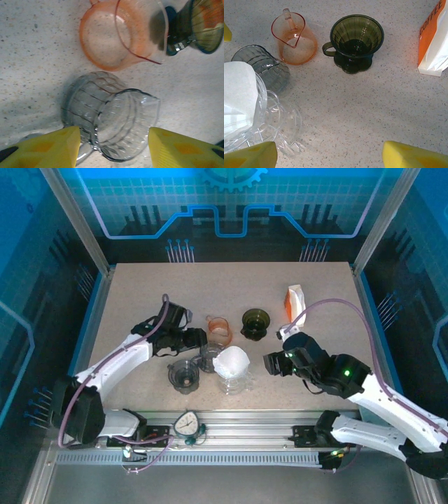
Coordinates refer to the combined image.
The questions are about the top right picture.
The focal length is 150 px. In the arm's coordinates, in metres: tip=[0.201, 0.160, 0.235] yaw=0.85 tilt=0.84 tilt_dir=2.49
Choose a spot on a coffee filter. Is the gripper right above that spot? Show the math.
Coffee filter: pixel (228, 82)
Spot straight below the gripper: (337, 151)
Error right in the picture ≈ -0.125 m
Error up in the picture ≈ 0.076 m
Picture right, in the arm's axes = (cos(yaw), sin(yaw)) = (cos(0.85), sin(0.85)) = (0.660, 0.751)
Picture up, in the arm's axes = (-sin(yaw), cos(yaw)) = (-0.751, 0.660)
Move = error right × picture right + error up × picture up = -0.125 × (0.660, 0.751) + 0.076 × (-0.751, 0.660) = (-0.140, -0.044) m
Goal = tip + move = (0.201, 0.160) + (-0.140, -0.044) = (0.061, 0.116) m
Distance to move = √((-0.140)² + (-0.044)²) = 0.147 m
Lined up (within 0.02 m)? 0.147 ≥ 0.02, so no
